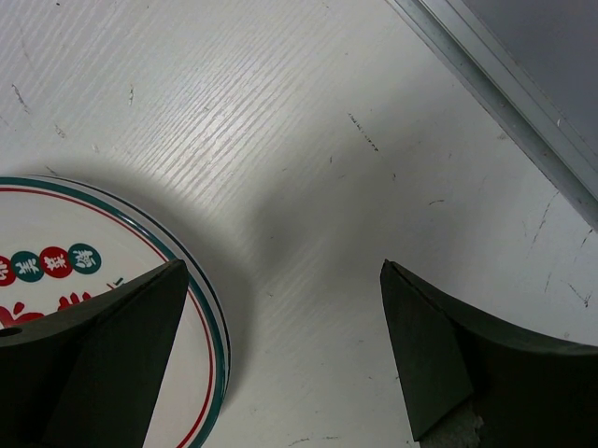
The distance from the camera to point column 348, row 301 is 225 millimeters.
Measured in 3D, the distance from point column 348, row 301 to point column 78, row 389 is 167 millimeters.
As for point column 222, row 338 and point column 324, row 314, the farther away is point column 324, row 314.
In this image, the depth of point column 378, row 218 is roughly 212 millimeters.
